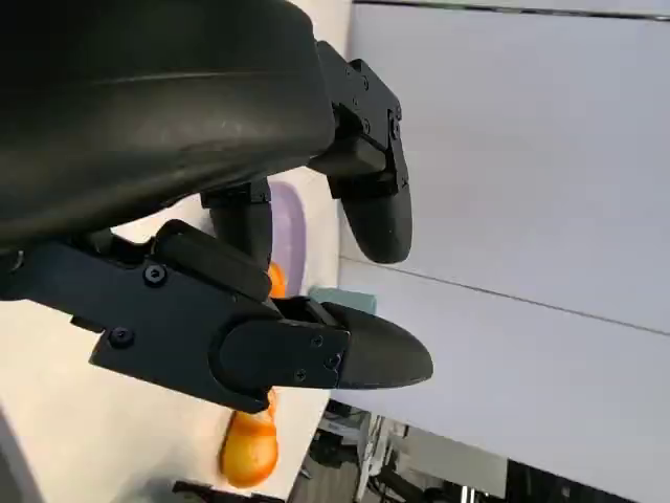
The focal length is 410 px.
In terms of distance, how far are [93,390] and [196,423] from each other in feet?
0.49

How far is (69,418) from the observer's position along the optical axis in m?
0.23

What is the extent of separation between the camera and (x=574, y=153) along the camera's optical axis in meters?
0.53

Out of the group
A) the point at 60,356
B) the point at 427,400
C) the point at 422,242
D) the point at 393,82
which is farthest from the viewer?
the point at 427,400

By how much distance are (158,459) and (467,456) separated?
5.216 ft

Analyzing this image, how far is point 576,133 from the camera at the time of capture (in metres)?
0.52

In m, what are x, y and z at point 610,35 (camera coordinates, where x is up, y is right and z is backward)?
(0.251, 0.310, -0.468)

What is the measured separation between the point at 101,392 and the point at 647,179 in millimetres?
622

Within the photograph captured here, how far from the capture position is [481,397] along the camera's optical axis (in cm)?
77.1

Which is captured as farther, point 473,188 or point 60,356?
point 473,188

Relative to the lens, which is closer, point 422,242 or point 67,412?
point 67,412

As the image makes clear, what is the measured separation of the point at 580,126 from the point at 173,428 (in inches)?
22.30

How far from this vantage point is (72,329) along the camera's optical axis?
0.22m

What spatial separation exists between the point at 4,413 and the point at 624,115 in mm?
635

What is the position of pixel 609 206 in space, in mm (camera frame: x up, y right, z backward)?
(62, 359, -545)

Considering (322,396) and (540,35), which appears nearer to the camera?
(540,35)

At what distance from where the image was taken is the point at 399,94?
1.930ft

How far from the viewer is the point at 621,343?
2.033 feet

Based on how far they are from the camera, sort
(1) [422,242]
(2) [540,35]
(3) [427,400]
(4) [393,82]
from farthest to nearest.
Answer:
(3) [427,400], (1) [422,242], (4) [393,82], (2) [540,35]

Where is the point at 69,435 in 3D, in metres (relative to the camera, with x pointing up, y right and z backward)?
(-0.103, -0.153, -0.230)

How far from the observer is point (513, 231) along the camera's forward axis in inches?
23.98

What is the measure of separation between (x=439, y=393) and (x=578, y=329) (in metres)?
0.29

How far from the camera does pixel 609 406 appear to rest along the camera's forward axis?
0.67 meters
